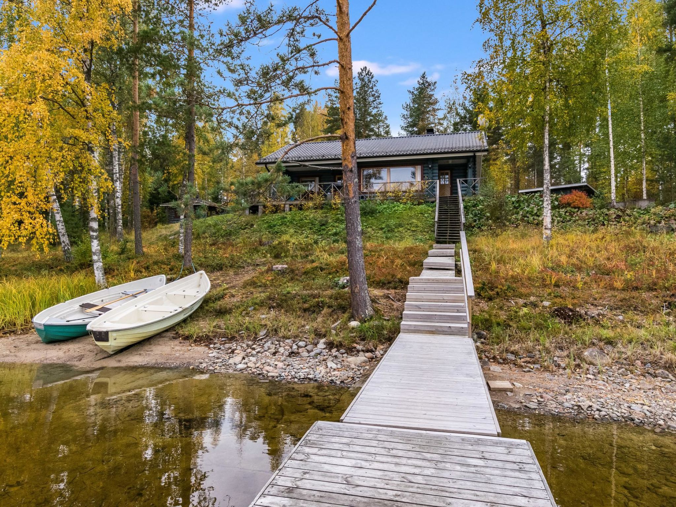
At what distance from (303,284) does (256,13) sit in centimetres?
641

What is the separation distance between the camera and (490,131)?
87.0 feet

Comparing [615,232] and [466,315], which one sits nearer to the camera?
[466,315]

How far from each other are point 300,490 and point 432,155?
1849 cm

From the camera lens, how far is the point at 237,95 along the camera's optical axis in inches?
278

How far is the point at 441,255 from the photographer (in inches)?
427

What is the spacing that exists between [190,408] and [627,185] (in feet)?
108

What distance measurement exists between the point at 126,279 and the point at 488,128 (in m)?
15.4

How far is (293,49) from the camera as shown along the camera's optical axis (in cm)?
711

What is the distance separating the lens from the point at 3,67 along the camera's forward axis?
8.28 metres

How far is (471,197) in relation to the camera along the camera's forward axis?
17344mm

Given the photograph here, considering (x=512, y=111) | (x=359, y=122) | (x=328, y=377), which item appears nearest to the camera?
(x=328, y=377)

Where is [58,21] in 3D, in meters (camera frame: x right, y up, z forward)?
(-7.37, 6.13, 9.06)

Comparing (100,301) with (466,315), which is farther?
(100,301)

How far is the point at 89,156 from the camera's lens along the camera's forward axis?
31.1 feet

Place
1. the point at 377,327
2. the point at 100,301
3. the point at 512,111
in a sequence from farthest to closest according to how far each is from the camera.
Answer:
the point at 512,111, the point at 100,301, the point at 377,327

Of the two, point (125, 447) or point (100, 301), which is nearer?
point (125, 447)

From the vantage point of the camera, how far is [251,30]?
679 cm

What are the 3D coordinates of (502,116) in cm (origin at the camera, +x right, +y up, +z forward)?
(608, 508, 1272)

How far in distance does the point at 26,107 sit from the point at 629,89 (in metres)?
25.6

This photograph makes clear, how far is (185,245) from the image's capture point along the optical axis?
1170cm

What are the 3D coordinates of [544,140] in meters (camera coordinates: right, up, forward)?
(7.41, 4.06, 12.34)

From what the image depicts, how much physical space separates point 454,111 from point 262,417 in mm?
37142
